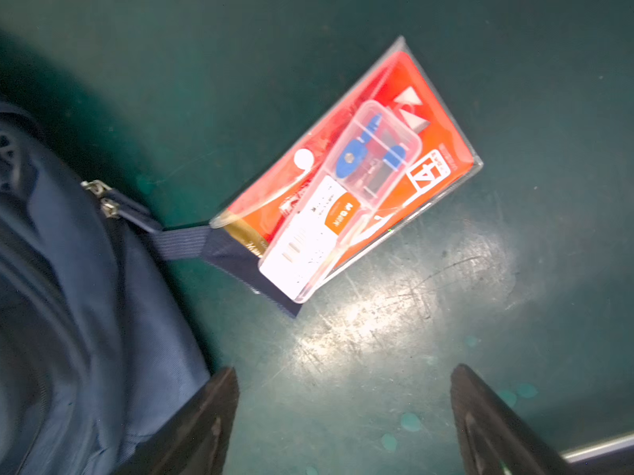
I need the image direction: is the zip slider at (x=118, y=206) up or down from the bag at (x=78, y=361) in this shot?
A. down
B. up
=> B
In the picture, do the jaws of the gripper sit to the left or to the right of the bag at (x=78, y=361)?
A. left
B. right
=> B
Tell me if the gripper is on the right or left side of the zip slider as shown in the photo.
A. right
B. left
=> A
